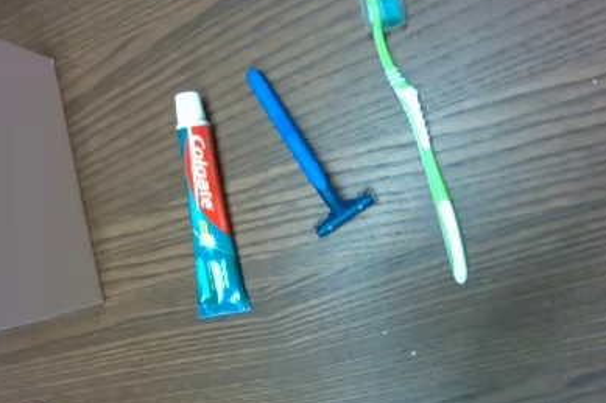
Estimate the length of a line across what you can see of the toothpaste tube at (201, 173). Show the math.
Real span: about 14.5 cm
Opposite edges: (188, 93), (225, 314)
Apparent span = sqrt((225 - 188)^2 + (314 - 93)^2) = 224 px
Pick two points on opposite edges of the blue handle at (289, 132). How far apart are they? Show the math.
Real span: about 9.4 cm
Opposite edges: (249, 69), (328, 194)
Apparent span = sqrt((328 - 249)^2 + (194 - 69)^2) = 148 px
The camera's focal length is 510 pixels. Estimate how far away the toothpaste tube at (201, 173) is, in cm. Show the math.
Distance from the camera = focal length * real span / apparent span = 510 * 14.5 / 224 = 33.0 cm
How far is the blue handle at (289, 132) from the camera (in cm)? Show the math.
Distance from the camera = focal length * real span / apparent span = 510 * 9.4 / 148 = 32.4 cm
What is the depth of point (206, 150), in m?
0.325
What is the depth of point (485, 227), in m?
0.294
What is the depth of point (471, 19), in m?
0.287
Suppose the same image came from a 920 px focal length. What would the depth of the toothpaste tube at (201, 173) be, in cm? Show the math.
Distance from the camera = focal length * real span / apparent span = 920 * 14.5 / 224 = 59.6 cm
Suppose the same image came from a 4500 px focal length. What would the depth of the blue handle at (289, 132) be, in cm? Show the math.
Distance from the camera = focal length * real span / apparent span = 4500 * 9.4 / 148 = 285.8 cm
